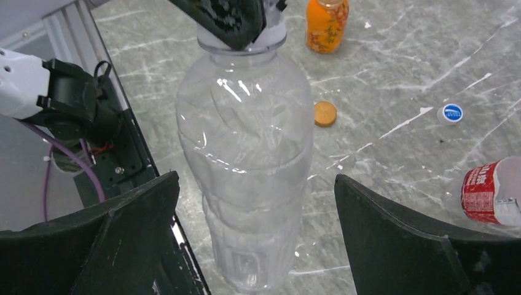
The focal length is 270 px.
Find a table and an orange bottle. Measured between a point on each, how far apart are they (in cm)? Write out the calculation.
Table: pixel (393, 74), depth ≈ 43.9 cm
Orange bottle: pixel (325, 28), depth ≈ 40.1 cm
Offset in the image plane ≈ 13.4 cm
Depth offset = 43.9 − 40.1 = 3.8 cm
Straight-line distance = √(offset in the image plane² + depth offset²) = √(13.4² + 3.8²) = 13.9 cm
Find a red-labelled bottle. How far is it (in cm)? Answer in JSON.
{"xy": [491, 194], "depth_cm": 29.4}
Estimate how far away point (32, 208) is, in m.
0.432
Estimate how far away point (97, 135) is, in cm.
40.7
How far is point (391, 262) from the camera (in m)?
0.082
